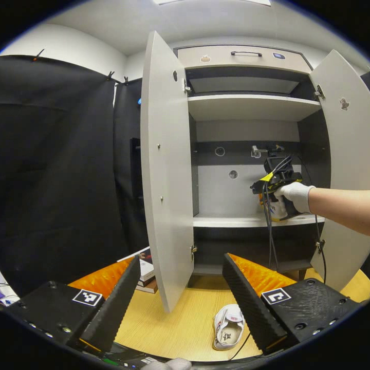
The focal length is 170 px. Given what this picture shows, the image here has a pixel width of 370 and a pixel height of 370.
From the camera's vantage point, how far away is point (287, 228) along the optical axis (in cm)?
60.7

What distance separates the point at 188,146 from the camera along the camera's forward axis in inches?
17.93

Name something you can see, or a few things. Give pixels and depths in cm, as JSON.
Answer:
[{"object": "white glove", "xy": [294, 193], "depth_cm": 31.8}]

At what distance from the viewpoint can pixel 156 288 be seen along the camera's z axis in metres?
0.51

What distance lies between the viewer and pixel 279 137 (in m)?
0.62

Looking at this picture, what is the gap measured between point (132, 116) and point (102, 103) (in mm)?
246

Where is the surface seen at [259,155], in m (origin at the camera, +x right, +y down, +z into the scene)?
(0.323, -0.147, 0.655)

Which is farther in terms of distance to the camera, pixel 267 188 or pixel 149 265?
pixel 149 265

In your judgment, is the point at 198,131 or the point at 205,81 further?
the point at 198,131

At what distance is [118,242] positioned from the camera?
963mm

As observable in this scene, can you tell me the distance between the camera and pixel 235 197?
0.70m

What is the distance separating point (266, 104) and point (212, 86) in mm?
299

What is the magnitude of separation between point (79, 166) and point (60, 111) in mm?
357

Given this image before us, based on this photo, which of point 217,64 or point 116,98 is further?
point 116,98

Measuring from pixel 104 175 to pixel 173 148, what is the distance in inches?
28.98

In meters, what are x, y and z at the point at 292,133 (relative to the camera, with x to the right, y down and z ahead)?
(0.487, -0.267, 0.601)

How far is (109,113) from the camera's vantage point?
2.974 feet

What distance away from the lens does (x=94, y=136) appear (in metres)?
0.82
